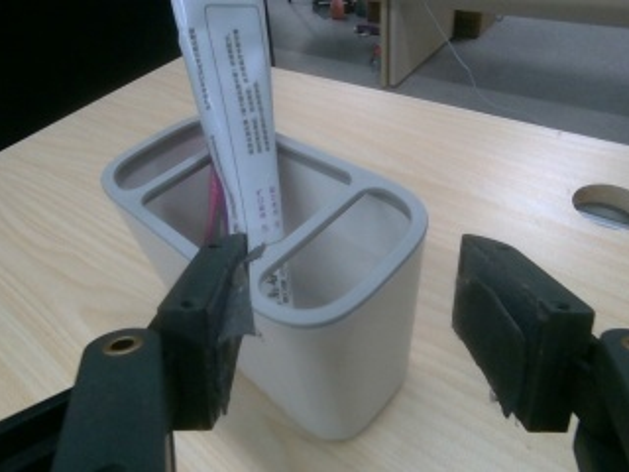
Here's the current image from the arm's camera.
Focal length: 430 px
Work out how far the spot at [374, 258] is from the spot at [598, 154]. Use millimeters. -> Estimated: 269 mm.
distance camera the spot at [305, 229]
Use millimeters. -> 160 mm.
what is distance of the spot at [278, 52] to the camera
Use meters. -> I'd say 2.232 m.
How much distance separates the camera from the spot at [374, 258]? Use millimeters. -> It's roughly 195 mm from the lens.
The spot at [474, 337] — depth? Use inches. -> It's roughly 3.5 in from the lens.
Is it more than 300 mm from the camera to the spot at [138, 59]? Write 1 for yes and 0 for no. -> 1
